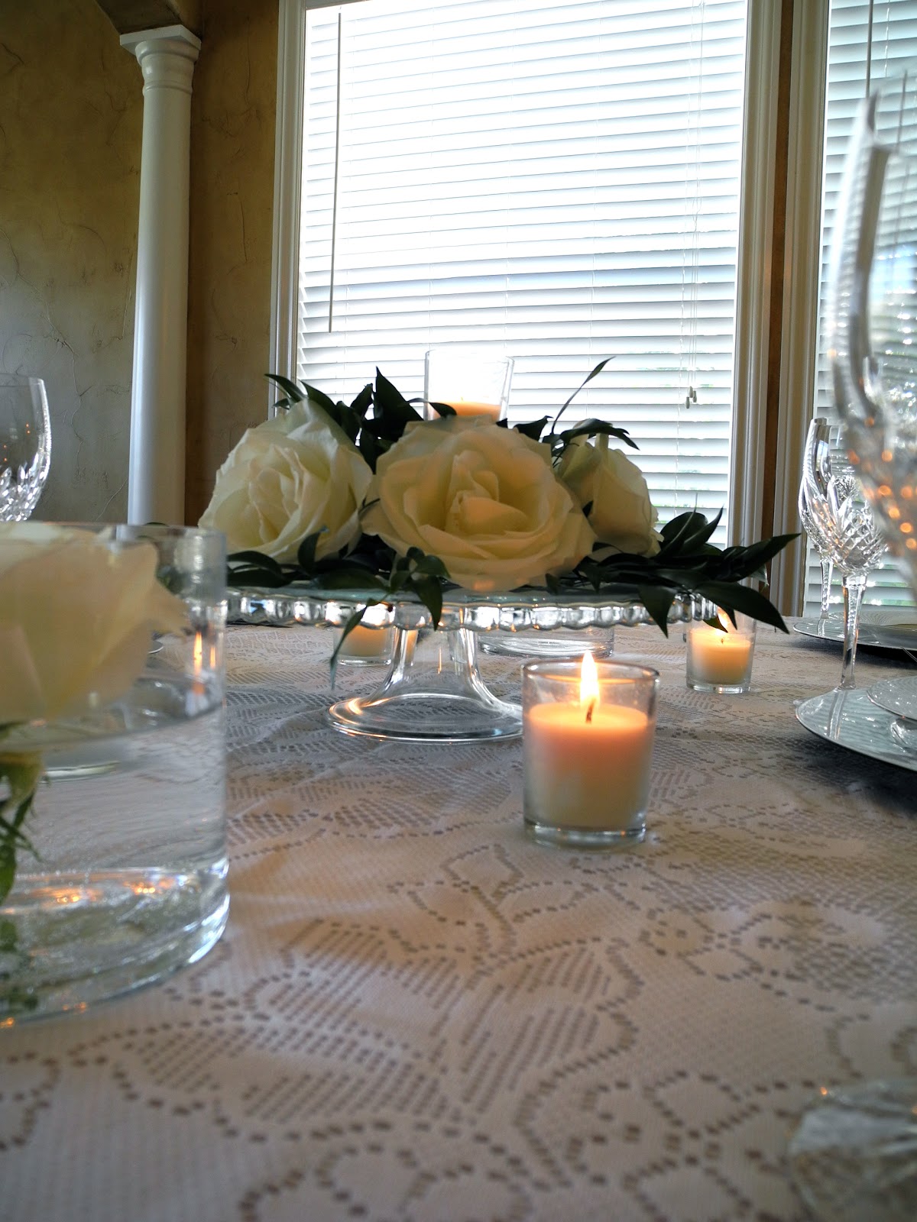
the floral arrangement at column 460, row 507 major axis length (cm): 32.3
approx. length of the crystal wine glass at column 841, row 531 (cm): 18.5
